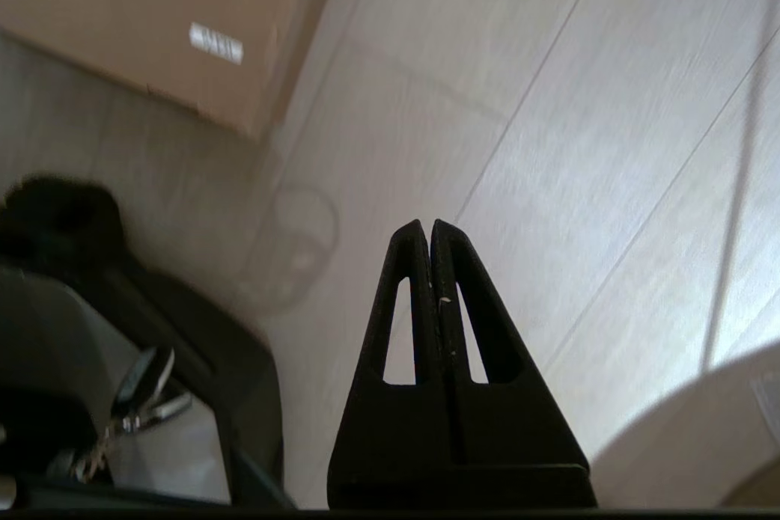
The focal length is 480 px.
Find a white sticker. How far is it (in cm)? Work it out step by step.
Location: (208, 40)
Edge pixels: (189, 32), (243, 54)
Size in pixels = √((243 - 189)² + (54 - 32)²) = 58 px
Physical size ≈ 4.3 cm
Depth = focal length × physical size / size in pixels = 480 × 4.3 / 58 = 35.6 cm
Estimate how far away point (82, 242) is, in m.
0.399
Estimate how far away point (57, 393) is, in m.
0.365
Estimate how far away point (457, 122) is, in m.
0.530
